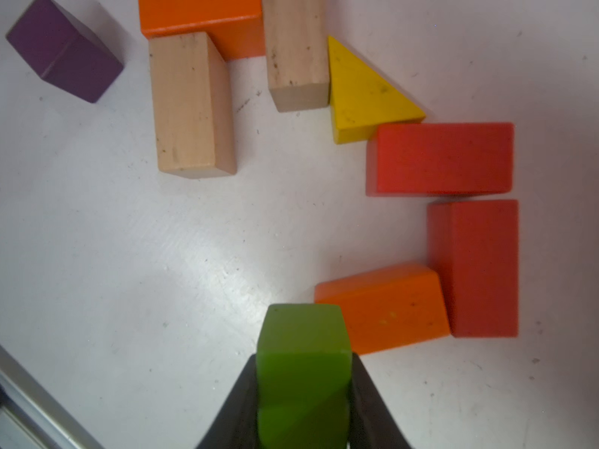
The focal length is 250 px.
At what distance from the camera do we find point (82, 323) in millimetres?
163

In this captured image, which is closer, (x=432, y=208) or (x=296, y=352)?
(x=296, y=352)

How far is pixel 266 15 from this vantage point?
11.5 cm

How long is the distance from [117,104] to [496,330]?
23.2 cm

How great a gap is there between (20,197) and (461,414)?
0.293 metres

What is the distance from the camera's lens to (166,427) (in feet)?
0.527

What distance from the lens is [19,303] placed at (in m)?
0.166

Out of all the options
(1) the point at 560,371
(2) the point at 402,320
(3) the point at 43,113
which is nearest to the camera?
(2) the point at 402,320

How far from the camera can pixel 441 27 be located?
136mm

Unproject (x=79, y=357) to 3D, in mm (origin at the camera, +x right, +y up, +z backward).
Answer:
(-139, -79, -164)

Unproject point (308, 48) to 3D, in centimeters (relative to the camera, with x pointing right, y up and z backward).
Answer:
(0.4, 7.4, -11.4)

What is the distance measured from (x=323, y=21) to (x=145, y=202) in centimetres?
13.3

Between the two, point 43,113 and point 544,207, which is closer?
point 544,207

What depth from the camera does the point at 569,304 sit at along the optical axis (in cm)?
13.6

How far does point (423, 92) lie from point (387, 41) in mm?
33

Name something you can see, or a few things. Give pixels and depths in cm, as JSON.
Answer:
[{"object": "green block", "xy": [304, 335], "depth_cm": 8.0}]

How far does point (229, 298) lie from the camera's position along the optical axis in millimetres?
153

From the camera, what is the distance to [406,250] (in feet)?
0.466
